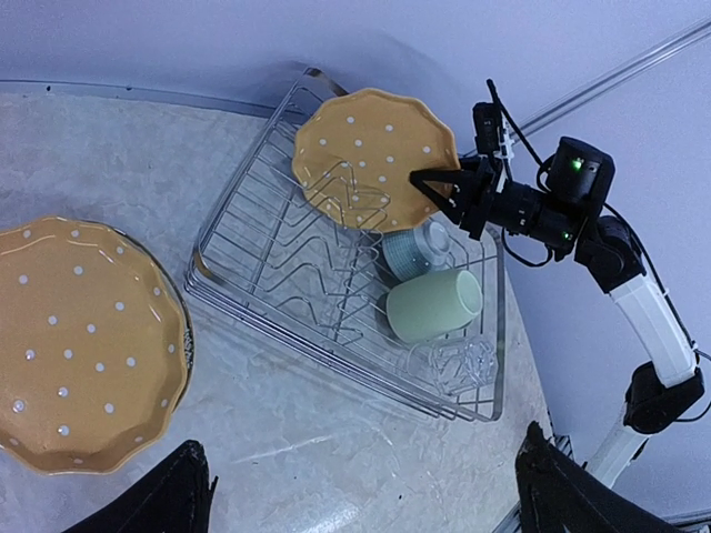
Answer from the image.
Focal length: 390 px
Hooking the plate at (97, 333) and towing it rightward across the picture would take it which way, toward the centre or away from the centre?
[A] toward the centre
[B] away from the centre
[A] toward the centre
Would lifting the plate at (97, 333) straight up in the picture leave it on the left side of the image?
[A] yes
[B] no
[A] yes
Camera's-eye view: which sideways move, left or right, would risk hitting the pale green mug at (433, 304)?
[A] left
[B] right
[B] right
